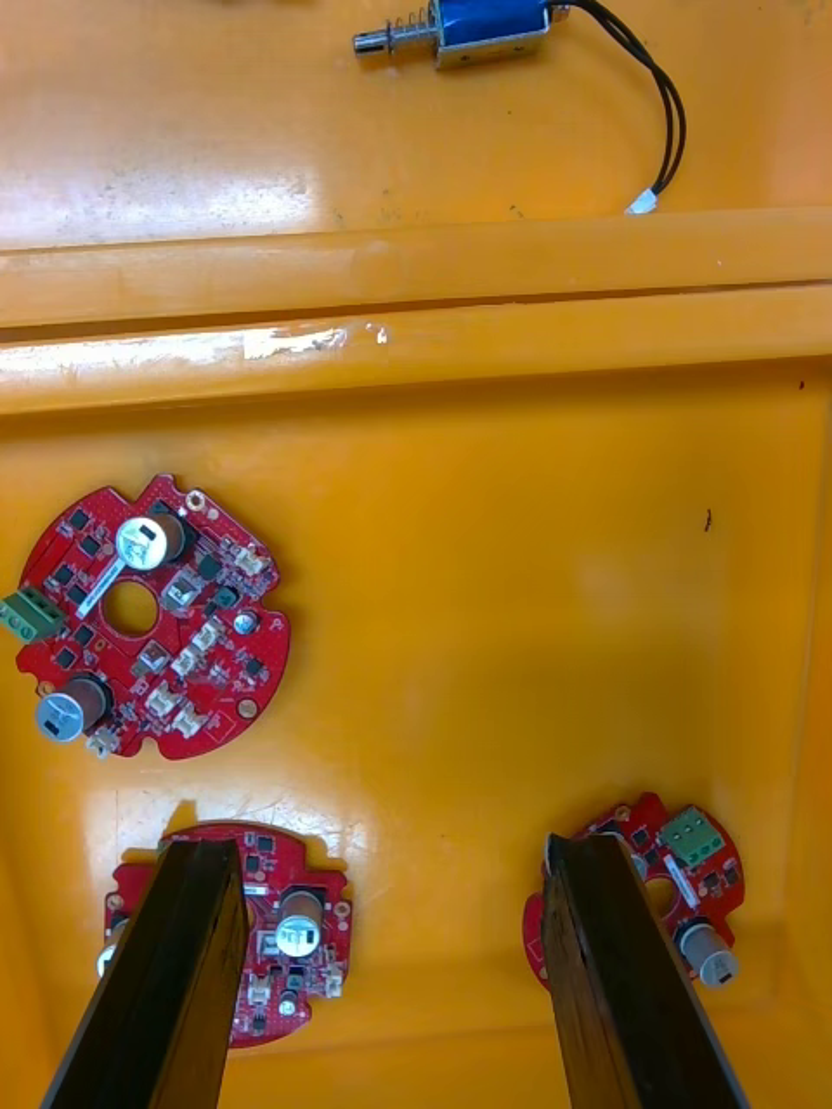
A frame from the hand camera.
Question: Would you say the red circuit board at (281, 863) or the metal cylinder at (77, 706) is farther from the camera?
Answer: the red circuit board

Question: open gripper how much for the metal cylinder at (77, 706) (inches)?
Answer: 0.6 inches

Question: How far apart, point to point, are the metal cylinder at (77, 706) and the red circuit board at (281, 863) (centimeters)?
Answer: 9.9 centimeters

